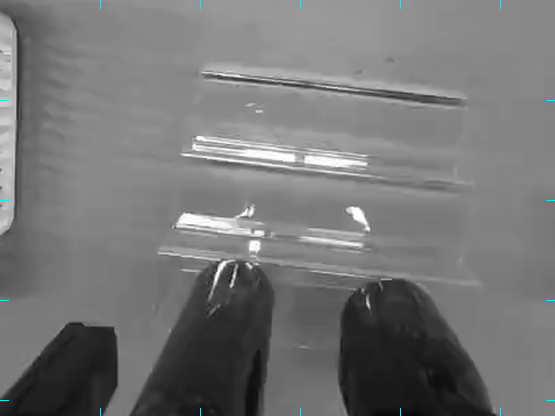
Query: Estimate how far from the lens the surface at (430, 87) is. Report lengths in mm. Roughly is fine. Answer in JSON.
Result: {"answer_mm": 578}
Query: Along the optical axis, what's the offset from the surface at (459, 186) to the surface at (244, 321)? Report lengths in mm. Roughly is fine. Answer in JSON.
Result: {"answer_mm": -232}
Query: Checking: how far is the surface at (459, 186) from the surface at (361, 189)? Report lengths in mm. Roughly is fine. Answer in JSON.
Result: {"answer_mm": 111}
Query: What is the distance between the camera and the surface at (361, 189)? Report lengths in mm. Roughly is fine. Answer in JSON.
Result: {"answer_mm": 604}
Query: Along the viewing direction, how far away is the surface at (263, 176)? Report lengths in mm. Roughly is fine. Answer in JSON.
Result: {"answer_mm": 602}
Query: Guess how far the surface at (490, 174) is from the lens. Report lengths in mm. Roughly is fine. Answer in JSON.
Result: {"answer_mm": 598}
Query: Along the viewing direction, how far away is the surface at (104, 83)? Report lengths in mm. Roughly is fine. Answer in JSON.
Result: {"answer_mm": 582}
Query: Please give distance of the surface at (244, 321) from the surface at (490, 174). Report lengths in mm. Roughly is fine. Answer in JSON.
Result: {"answer_mm": 368}
